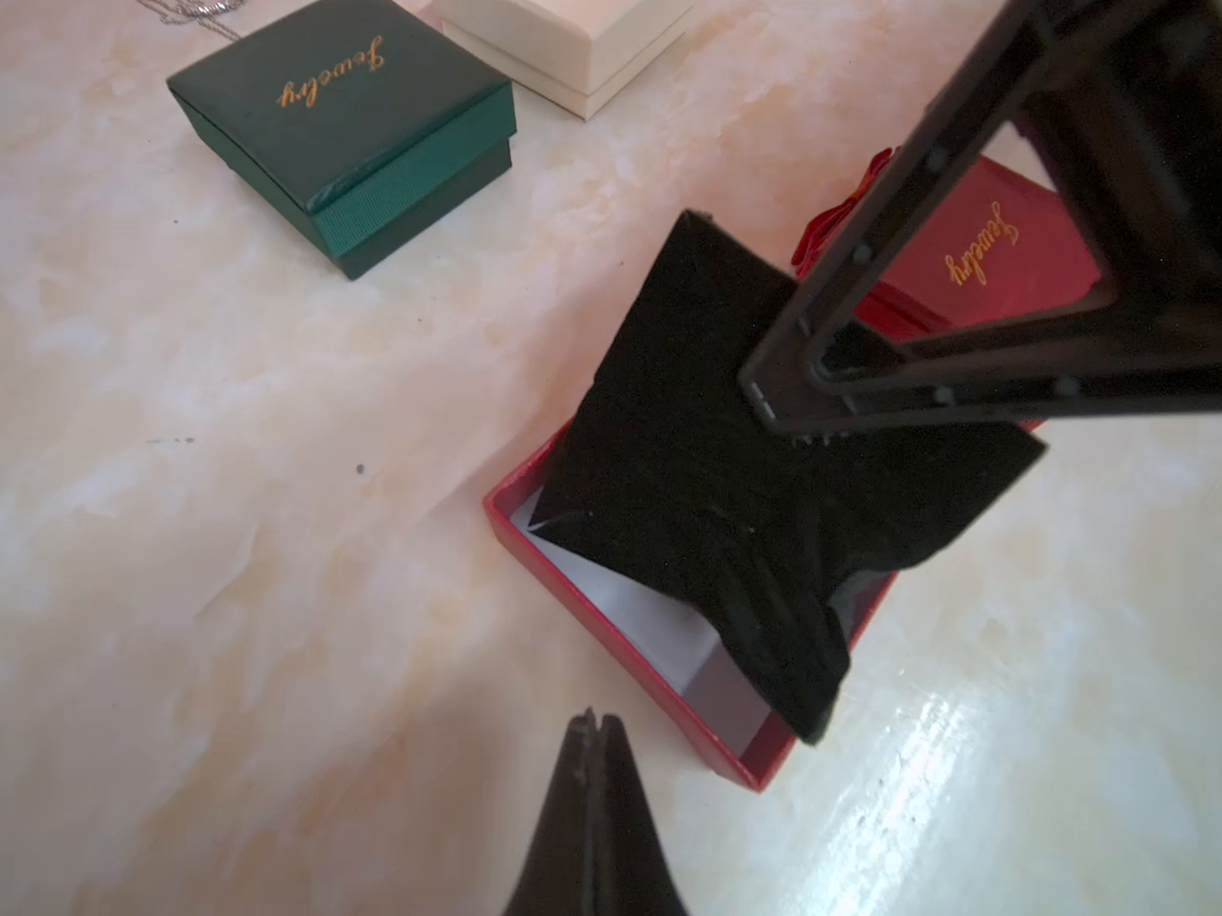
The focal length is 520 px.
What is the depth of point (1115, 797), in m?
0.13
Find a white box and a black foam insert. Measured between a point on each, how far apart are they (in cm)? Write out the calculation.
White box: pixel (572, 44), depth ≈ 20.0 cm
Black foam insert: pixel (741, 519), depth ≈ 10.3 cm
Gap across the image ≈ 16.3 cm
Depth gap = 20.0 - 10.3 = 9.7 cm
Straight-line distance = sqrt(gap across the image^2 + depth gap^2) = sqrt(16.3^2 + 9.7^2) = 19.0 cm
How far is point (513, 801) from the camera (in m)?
0.12
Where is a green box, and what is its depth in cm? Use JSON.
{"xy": [346, 109], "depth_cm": 17.1}
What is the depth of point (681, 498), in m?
0.11
